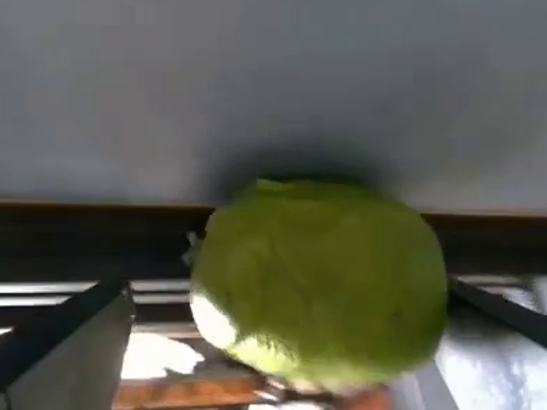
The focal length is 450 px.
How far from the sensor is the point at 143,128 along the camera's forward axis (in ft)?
0.30

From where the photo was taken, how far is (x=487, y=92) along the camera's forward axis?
9.6 centimetres

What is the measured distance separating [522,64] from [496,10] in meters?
0.02

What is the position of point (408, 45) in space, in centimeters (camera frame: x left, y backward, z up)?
(-2.3, -8.0, 2.7)

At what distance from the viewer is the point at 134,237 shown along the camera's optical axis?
0.12 meters

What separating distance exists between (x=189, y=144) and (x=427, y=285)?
0.06 m

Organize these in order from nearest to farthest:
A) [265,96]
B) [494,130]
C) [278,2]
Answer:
[278,2]
[265,96]
[494,130]

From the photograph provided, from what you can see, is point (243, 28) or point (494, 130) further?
point (494, 130)

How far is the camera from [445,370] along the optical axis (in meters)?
0.10

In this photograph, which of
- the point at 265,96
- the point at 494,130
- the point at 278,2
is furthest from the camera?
the point at 494,130

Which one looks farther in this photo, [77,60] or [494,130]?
[494,130]

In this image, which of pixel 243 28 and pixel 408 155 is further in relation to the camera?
pixel 408 155

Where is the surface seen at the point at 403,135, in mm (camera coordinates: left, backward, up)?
(-29, -105, 16)

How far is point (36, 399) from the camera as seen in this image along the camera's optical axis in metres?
0.06

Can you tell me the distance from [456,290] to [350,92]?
4.6 cm

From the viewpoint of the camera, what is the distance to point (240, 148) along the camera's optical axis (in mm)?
103

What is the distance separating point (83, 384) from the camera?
7.7 cm

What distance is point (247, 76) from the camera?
81 mm

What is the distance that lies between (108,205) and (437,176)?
0.09 metres

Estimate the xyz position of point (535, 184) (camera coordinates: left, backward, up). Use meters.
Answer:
(-0.079, -0.143, 0.006)

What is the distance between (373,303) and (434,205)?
0.246 feet

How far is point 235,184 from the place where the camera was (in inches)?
4.64

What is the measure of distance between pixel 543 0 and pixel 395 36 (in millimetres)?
23
